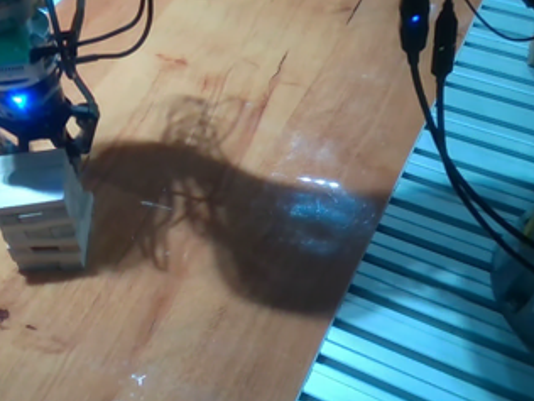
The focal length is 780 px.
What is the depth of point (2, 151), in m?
0.89
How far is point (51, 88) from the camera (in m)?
0.82
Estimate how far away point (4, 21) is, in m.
0.73
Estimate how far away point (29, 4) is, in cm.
73.7
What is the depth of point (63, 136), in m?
0.89
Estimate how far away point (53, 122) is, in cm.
86.7
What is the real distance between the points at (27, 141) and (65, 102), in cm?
6.4
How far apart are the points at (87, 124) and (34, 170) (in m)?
0.10
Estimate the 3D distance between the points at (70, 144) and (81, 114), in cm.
5.6
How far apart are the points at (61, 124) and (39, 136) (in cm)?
3.1
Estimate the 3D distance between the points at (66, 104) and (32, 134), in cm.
5.2
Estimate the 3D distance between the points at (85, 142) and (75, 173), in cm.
5.5
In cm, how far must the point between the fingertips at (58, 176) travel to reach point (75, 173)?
2.9
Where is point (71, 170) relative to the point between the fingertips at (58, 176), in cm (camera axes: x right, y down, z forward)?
2.2, -0.9, -2.1
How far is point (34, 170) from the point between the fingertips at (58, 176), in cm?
3.5
